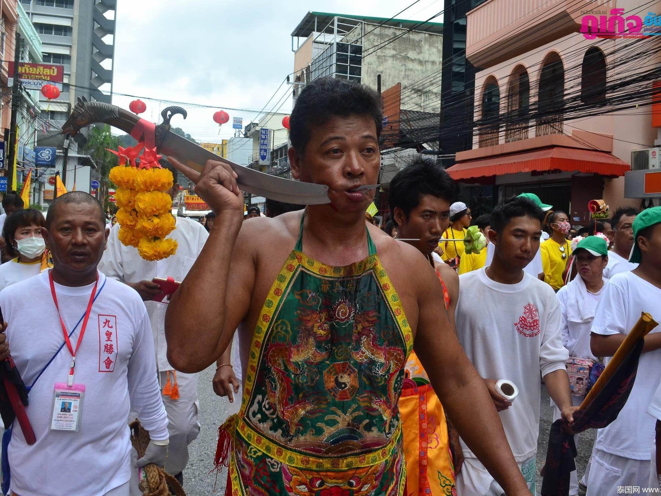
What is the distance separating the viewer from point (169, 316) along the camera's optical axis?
5.16ft

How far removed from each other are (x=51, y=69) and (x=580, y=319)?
28.1 m

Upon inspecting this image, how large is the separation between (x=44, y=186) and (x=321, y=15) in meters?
25.9

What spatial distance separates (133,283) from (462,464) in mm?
2439

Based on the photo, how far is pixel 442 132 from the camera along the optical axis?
20385 mm

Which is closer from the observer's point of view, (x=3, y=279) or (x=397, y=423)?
(x=397, y=423)

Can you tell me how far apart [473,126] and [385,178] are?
8.92 m

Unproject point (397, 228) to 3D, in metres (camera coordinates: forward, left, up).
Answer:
(3.83, -0.44, 0.13)

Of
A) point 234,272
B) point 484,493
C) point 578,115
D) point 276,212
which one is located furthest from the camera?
point 578,115

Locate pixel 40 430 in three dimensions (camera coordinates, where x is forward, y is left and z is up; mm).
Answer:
(2579, 1264, -795)

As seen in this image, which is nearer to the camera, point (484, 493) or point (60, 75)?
point (484, 493)

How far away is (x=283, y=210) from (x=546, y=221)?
494cm

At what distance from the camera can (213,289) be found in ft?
5.06

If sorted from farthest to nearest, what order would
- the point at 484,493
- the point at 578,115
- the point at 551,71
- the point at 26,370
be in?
the point at 551,71 > the point at 578,115 > the point at 484,493 > the point at 26,370

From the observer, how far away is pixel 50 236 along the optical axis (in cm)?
291

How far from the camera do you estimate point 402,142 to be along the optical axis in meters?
19.8

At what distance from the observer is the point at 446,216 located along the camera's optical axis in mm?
3582

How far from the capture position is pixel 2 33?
32.0 m

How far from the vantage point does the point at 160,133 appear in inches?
68.2

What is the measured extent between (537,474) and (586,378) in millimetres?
885

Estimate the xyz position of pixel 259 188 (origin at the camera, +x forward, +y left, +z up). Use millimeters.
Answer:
(1671, 201, 168)

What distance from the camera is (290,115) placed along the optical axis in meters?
2.06

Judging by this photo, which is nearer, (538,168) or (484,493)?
(484,493)
